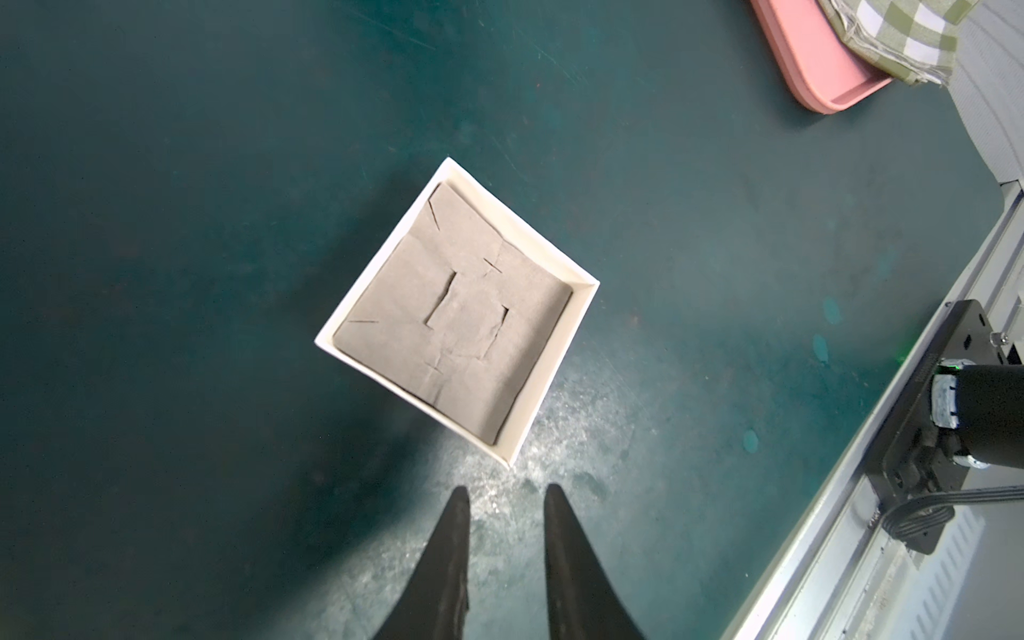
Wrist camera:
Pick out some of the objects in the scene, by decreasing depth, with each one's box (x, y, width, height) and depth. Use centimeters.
1. pink plastic tray: [753, 0, 139, 114], 26.6 cm
2. white square box: [315, 157, 284, 310], 13.1 cm

